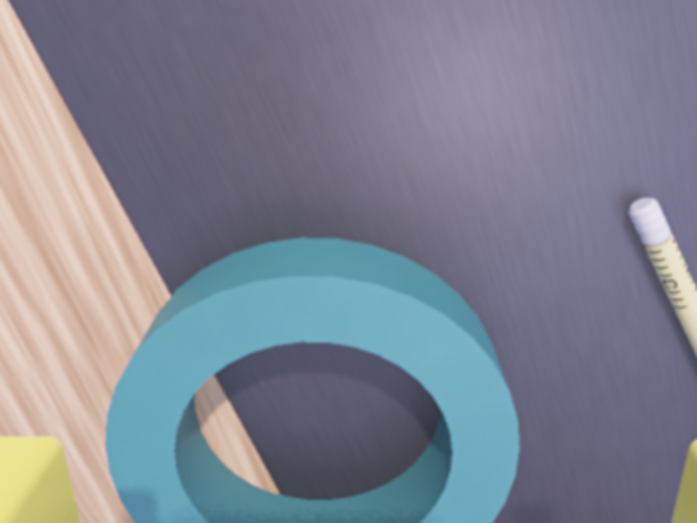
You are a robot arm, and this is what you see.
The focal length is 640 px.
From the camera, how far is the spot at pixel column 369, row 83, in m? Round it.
About 0.16 m.
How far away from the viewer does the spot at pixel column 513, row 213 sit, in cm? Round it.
Looks like 17 cm.
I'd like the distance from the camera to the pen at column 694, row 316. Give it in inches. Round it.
Close to 7 in.
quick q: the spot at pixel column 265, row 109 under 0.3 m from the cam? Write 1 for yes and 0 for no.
1
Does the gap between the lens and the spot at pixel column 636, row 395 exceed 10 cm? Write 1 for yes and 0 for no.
1
